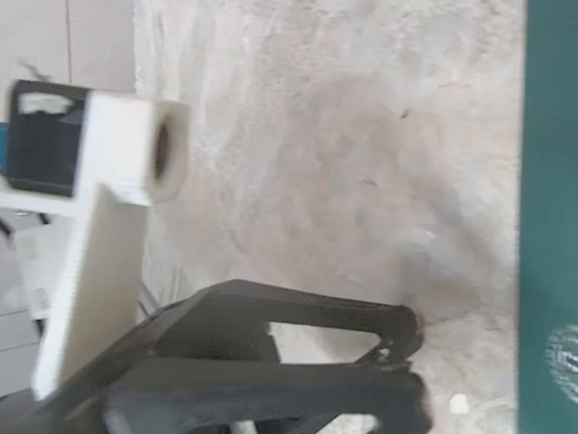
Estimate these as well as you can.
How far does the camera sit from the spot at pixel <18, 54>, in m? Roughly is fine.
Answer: 0.54 metres
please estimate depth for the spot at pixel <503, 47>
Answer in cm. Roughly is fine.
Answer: 16 centimetres
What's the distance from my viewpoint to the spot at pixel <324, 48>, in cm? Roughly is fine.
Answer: 24 centimetres
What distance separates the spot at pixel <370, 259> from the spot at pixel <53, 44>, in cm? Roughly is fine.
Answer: 44 centimetres
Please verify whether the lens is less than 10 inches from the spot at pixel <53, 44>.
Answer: no
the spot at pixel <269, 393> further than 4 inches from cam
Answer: yes
